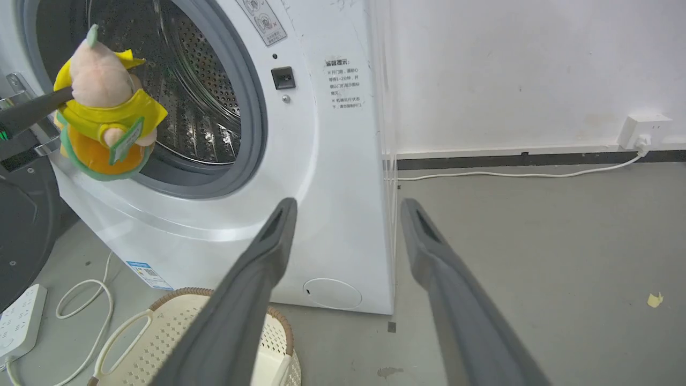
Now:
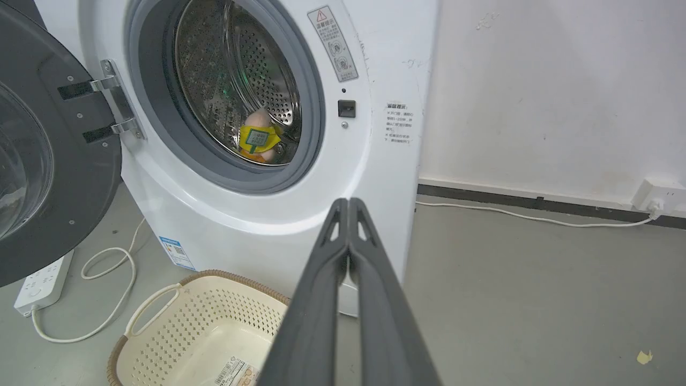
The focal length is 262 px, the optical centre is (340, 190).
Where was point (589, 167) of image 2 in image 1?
[571, 113]
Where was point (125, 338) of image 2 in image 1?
[95, 379]
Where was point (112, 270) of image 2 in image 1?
[89, 304]
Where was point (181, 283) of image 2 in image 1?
[151, 308]
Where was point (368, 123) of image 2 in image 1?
[311, 90]
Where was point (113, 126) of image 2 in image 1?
[37, 148]
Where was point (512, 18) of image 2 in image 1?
out of view
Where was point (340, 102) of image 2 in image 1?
[273, 71]
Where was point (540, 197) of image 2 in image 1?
[525, 152]
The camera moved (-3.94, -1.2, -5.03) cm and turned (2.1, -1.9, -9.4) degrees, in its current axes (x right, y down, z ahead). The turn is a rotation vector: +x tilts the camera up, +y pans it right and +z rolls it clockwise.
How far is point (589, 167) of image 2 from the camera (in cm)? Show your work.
In image 1: (571, 113)
Lens distortion: too large to triangulate
Estimated depth ≈ 73.4 cm
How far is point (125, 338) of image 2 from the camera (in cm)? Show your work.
In image 1: (95, 379)
Lens distortion: too large to triangulate
Estimated depth ≈ 43.2 cm
